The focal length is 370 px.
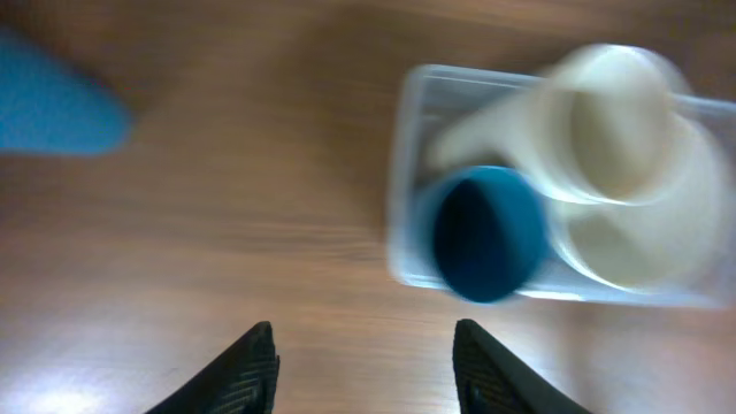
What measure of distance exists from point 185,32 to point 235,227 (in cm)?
20.7

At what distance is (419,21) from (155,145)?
1.007 feet

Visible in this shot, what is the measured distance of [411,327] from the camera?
413 millimetres

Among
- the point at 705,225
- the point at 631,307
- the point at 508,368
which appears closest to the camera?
the point at 508,368

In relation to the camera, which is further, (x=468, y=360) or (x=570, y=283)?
(x=570, y=283)

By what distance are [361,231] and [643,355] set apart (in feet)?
1.209

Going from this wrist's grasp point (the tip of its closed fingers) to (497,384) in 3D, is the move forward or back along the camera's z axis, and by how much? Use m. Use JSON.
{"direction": "back", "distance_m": 0.029}

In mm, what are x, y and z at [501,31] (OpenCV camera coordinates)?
(147, -196, 411)

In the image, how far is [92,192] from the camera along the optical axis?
37.9 cm

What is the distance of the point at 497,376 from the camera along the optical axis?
2.58 inches

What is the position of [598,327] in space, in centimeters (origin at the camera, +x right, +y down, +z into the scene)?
(26.8, 13.9, 43.3)

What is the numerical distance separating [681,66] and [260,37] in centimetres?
48.0

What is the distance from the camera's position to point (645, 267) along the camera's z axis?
0.362 metres

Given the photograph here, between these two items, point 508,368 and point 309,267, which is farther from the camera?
point 309,267

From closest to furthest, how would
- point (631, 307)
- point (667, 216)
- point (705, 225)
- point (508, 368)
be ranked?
point (508, 368)
point (705, 225)
point (667, 216)
point (631, 307)

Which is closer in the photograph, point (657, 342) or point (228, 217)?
point (228, 217)

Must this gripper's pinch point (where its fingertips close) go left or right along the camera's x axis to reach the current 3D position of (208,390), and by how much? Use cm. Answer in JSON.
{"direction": "left", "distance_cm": 2.6}

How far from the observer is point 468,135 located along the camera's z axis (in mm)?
328

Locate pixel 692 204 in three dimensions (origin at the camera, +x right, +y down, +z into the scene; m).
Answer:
(0.317, -0.004, 0.362)

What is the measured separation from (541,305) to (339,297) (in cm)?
23.0

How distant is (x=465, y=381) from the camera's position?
0.085m

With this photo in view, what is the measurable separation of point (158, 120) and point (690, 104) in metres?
0.598

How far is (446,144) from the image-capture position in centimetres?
38.1

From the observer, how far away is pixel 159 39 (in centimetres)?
37.9

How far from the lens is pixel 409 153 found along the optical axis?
40.5cm

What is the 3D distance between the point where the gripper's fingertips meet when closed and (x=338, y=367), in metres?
0.344

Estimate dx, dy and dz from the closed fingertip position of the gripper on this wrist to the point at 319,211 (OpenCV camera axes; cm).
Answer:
(-5.2, -3.1, 30.4)
